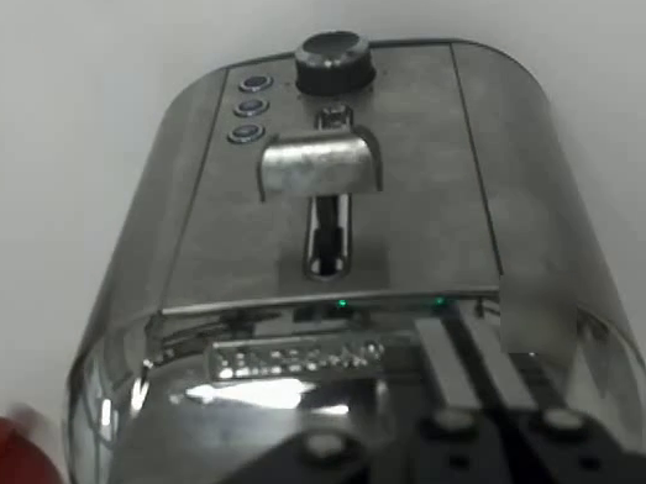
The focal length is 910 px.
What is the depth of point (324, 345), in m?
0.20
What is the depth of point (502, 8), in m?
0.34
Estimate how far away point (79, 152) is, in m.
0.39
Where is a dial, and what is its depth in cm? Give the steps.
Position in the image: (335, 64)
Opposite edges: (296, 68), (371, 59)
Span in the image = √((371 − 296)² + (68 − 59)²) = 76 px
Real span ≈ 2.4 cm
Distance from the camera = focal length × real span ÷ span in the image = 910 × 2.4 ÷ 76 = 28.7 cm
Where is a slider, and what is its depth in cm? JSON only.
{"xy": [319, 164], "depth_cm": 22.3}
